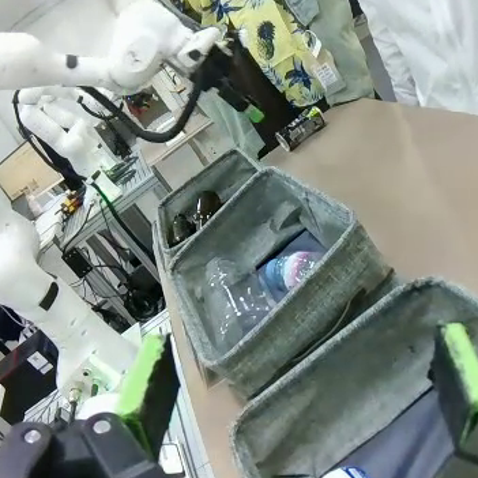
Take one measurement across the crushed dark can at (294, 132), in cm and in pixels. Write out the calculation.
Real size ≈ 11.1 cm
Edges: (281, 143), (320, 114)
Size in the image = √((320 − 281)² + (143 − 114)²) = 49 px
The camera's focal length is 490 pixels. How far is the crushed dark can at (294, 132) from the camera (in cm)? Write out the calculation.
Depth = focal length × real size ÷ size in the image = 490 × 11.1 ÷ 49 = 111.0 cm
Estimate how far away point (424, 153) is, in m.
0.753
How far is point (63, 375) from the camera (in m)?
0.910
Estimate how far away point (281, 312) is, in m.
0.462
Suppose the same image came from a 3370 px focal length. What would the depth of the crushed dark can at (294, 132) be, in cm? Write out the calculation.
Depth = focal length × real size ÷ size in the image = 3370 × 11.1 ÷ 49 = 763.4 cm
